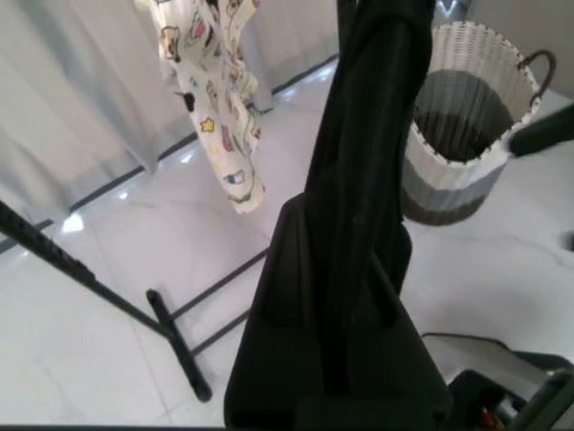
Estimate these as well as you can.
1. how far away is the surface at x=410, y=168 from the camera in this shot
Estimated at 102.4 cm.
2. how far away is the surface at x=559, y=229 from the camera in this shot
Estimated at 119.4 cm.
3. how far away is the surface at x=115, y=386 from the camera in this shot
Estimated at 113.6 cm.
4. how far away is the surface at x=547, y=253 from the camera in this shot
Estimated at 115.9 cm.
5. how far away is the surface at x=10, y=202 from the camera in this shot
Estimated at 137.8 cm.
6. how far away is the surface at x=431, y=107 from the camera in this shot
Estimated at 131.9 cm.
